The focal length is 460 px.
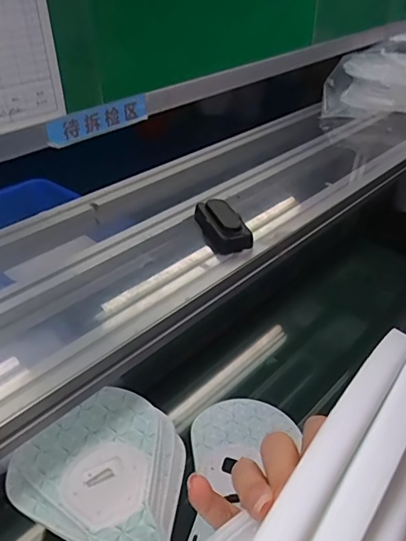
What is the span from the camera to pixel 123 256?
58.9cm

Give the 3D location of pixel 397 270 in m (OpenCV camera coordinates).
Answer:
(0.549, 0.000, 1.303)

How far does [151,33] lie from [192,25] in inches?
8.54

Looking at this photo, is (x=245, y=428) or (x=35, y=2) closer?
(x=35, y=2)

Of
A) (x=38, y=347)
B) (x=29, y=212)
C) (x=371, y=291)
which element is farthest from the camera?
(x=371, y=291)

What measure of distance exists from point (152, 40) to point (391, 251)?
954mm

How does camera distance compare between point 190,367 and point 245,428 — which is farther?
point 190,367

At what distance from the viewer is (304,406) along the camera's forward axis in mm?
1727

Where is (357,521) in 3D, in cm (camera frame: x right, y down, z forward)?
(2.5, 4.0, 7.3)

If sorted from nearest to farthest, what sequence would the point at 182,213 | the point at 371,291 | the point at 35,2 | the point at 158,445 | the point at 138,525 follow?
1. the point at 35,2
2. the point at 138,525
3. the point at 158,445
4. the point at 182,213
5. the point at 371,291

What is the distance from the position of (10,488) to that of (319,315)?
1.121 metres

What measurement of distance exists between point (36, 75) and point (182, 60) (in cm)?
106.2

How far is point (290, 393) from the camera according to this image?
170.3cm

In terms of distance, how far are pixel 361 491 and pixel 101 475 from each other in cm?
55.7

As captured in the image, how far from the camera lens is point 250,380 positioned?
168.3 centimetres

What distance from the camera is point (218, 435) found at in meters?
0.714

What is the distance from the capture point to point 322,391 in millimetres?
1681

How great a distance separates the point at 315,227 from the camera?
673 mm

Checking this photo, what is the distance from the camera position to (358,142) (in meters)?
1.057

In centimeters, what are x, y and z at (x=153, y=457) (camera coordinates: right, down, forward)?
(-6.2, 23.5, 57.4)

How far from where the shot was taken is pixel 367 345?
1559mm

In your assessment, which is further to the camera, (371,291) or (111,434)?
(371,291)
